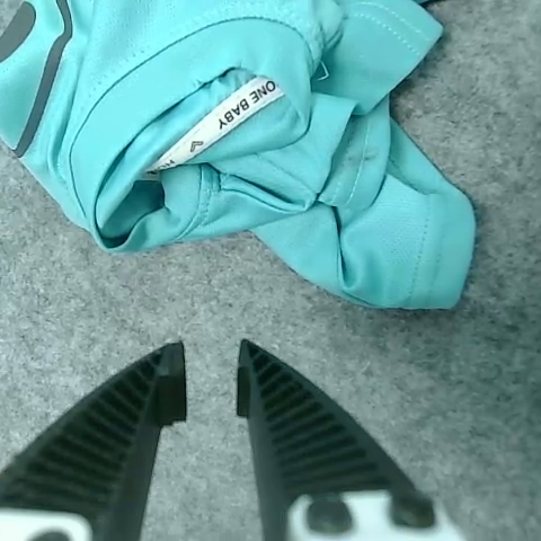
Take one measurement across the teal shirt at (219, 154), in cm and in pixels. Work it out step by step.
Actual size ≈ 16.5 cm
Edge pixels: (16, 154), (422, 154)
Size in the image = 422 - 16 = 406 px
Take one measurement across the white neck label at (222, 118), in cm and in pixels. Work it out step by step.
Actual size ≈ 5.2 cm
Edge pixels: (148, 170), (274, 82)
Size in the image = √((274 - 148)² + (170 - 82)²) = 154 px
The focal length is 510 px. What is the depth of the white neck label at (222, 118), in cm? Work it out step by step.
Depth = focal length × actual size / size in the image = 510 × 5.2 / 154 = 17.2 cm
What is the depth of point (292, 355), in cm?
21.7
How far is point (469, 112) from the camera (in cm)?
20.2
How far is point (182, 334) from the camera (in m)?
0.228
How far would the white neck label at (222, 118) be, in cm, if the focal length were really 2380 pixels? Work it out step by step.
Depth = focal length × actual size / size in the image = 2380 × 5.2 / 154 = 80.4 cm
